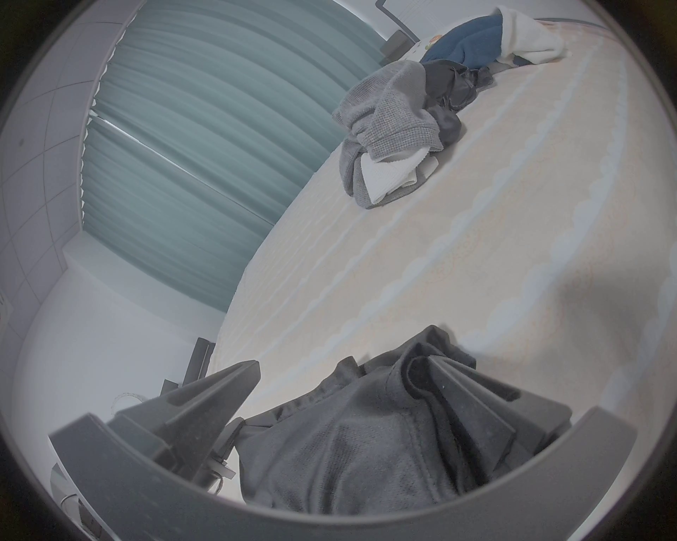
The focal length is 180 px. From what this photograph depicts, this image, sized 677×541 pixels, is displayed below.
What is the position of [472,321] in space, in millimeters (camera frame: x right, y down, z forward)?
(82, 31, 95)

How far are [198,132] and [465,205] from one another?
5.662 feet

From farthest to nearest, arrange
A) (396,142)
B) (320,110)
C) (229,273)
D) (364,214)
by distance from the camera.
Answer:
1. (229,273)
2. (320,110)
3. (364,214)
4. (396,142)

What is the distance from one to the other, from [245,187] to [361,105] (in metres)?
1.43

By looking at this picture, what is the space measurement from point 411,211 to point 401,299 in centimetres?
10.2

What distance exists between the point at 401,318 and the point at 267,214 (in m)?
1.58

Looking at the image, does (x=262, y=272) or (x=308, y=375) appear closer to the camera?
(x=308, y=375)

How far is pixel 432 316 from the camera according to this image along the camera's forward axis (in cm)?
11.9

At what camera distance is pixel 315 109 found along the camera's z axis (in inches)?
39.58

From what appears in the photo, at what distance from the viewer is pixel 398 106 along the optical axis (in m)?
0.15

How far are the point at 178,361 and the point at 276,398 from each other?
100.73 inches

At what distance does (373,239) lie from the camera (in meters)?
0.22

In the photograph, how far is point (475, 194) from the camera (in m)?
0.13

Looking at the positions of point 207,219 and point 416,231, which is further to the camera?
point 207,219

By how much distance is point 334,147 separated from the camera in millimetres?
1182

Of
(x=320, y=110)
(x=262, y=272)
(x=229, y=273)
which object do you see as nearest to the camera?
(x=262, y=272)

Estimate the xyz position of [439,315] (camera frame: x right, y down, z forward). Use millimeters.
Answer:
(70, 30, 115)

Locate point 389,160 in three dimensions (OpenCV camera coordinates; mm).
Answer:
(62, -133, 197)

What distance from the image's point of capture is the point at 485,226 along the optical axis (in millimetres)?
113

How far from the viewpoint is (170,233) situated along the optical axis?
1.43m

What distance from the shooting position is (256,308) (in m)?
0.51

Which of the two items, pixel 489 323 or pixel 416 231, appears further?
pixel 416 231

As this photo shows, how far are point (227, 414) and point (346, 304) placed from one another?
15.5 cm
